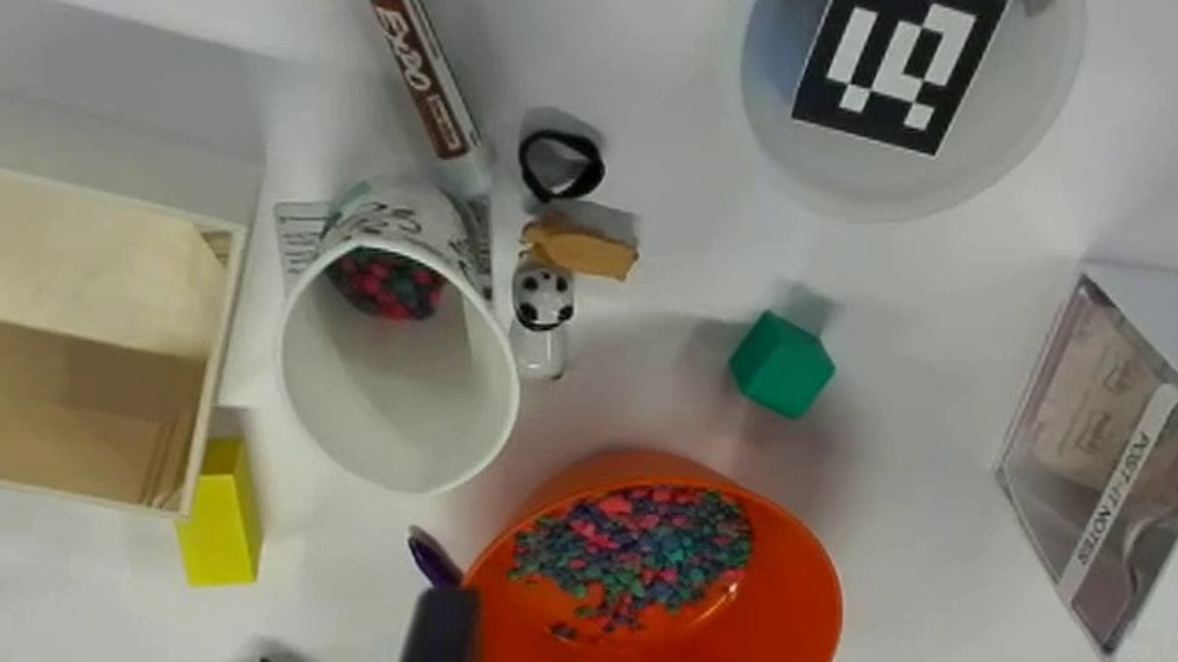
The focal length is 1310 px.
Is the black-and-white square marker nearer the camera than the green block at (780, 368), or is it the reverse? the black-and-white square marker
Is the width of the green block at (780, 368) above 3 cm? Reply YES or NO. YES
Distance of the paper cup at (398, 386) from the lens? about 50.9 cm
